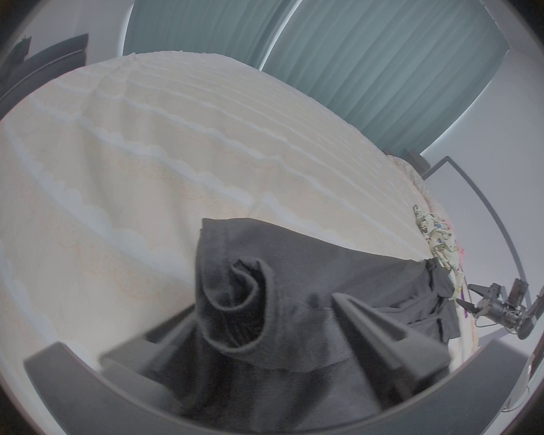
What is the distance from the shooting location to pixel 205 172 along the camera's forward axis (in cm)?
13.4

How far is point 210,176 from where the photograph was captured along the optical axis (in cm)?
13.4

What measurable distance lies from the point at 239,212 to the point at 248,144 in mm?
111

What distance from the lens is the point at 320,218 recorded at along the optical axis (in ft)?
0.563

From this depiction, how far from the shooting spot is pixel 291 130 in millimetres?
291

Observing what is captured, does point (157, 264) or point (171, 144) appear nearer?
point (157, 264)

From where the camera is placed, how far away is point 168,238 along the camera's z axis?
89 mm

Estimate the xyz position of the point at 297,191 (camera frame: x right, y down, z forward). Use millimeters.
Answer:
(29, -30, 179)

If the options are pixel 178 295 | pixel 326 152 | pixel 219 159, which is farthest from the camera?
pixel 326 152

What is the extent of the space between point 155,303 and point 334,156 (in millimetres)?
372

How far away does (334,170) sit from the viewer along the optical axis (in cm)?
27.2

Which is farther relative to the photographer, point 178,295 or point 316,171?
point 316,171

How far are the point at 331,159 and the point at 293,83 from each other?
48.82 inches

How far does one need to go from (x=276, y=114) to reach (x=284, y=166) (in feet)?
0.667

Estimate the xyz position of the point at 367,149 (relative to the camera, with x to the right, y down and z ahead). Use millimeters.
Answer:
(462, -334, 655)

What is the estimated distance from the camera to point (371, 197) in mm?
298

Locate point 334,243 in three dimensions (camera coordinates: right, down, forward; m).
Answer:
(0.067, 0.027, 0.160)

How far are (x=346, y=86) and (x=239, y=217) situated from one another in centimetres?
152.7

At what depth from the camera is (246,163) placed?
0.546 ft

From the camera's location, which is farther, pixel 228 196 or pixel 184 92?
pixel 184 92

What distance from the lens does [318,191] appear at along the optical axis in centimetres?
20.2

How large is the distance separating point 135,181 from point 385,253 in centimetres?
30.9

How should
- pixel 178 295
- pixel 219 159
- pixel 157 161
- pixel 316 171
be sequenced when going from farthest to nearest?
pixel 316 171
pixel 219 159
pixel 157 161
pixel 178 295
